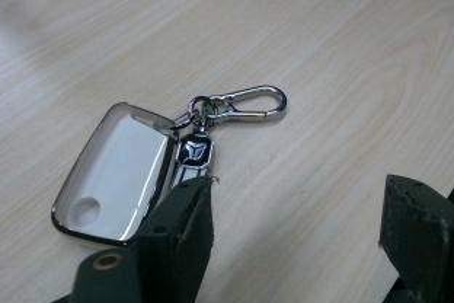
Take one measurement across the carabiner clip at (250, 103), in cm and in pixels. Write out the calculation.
Physical size ≈ 3.8 cm
Opposite edges: (216, 105), (286, 101)
Apparent size = √((286 - 216)² + (105 - 101)²) = 70 px
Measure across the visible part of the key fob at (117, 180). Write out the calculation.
Physical size ≈ 6.4 cm
Opposite edges: (88, 239), (151, 113)
Apparent size = √((151 - 88)² + (239 - 113)²) = 141 px
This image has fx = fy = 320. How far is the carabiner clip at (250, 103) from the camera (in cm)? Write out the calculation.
Distance from the camera = focal length × physical size / apparent size = 320 × 3.8 / 70 = 17.4 cm
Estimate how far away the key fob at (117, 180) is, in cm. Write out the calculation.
Distance from the camera = focal length × physical size / apparent size = 320 × 6.4 / 141 = 14.5 cm
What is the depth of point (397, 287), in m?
0.140
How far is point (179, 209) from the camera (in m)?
0.080
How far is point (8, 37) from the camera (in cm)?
18.0
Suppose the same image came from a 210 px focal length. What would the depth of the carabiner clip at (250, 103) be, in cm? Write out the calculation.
Distance from the camera = focal length × physical size / apparent size = 210 × 3.8 / 70 = 11.4 cm
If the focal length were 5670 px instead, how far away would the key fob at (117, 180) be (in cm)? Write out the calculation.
Distance from the camera = focal length × physical size / apparent size = 5670 × 6.4 / 141 = 257.4 cm
